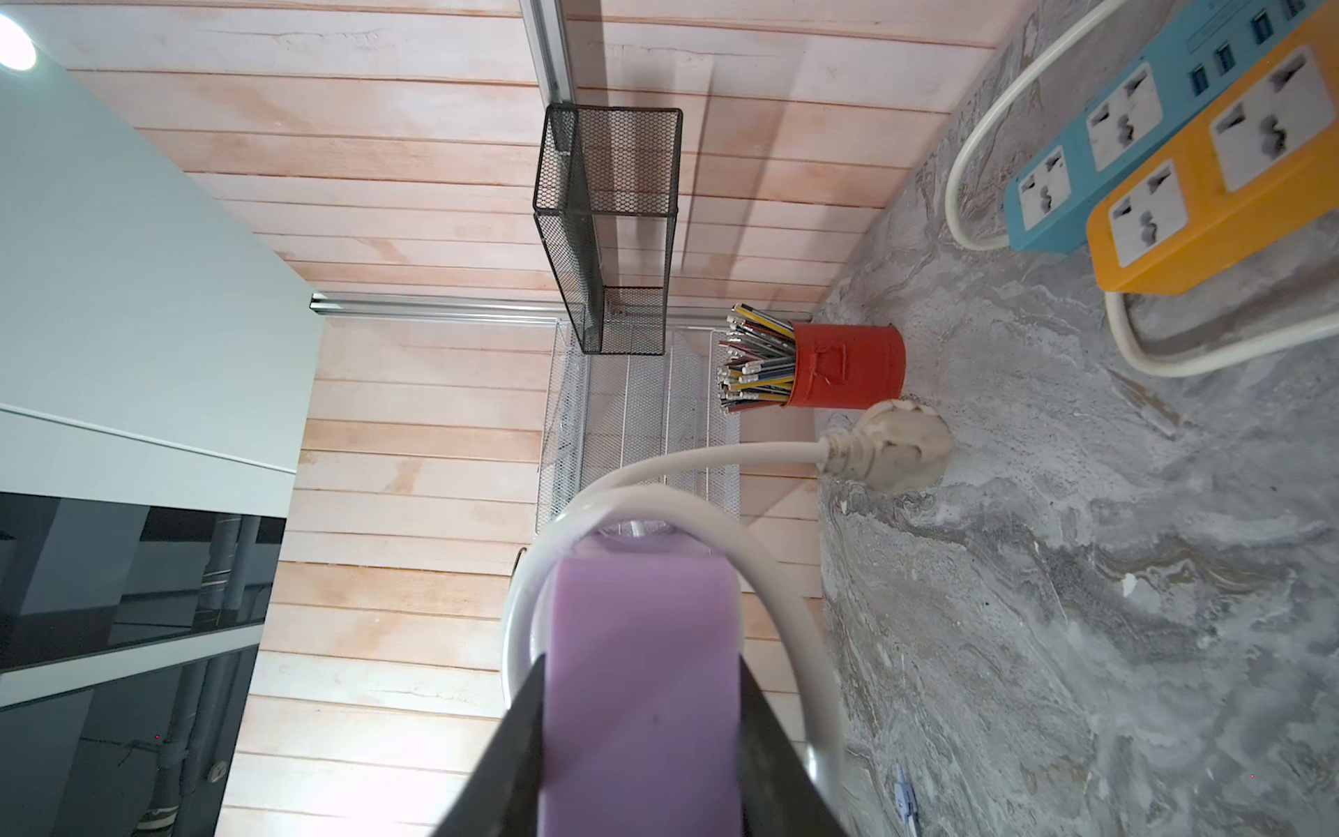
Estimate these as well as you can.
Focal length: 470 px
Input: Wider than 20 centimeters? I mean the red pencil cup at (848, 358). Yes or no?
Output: No.
